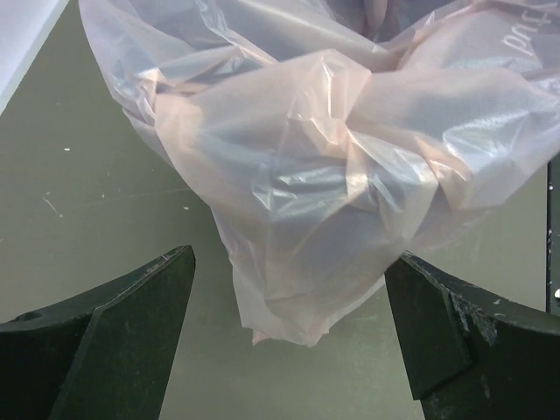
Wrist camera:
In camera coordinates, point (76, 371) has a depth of 2.7 inches.
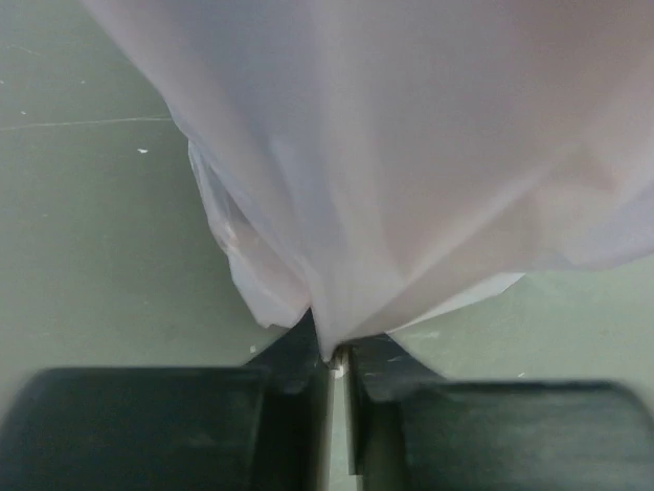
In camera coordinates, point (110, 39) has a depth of 11.9 inches.
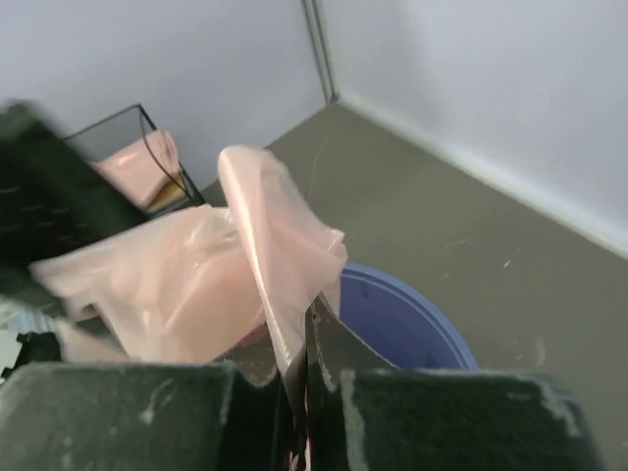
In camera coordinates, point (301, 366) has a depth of 3.4 inches.
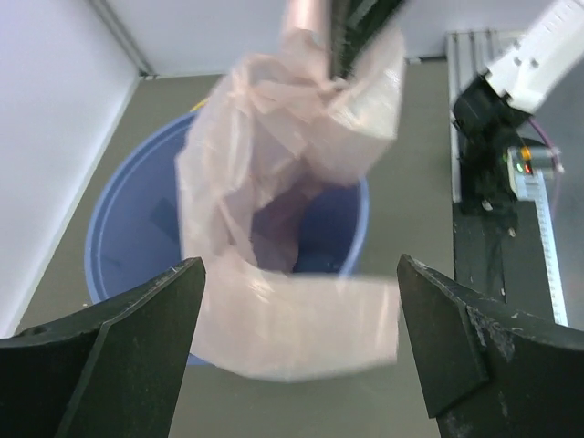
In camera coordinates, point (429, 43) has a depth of 28.8 inches.
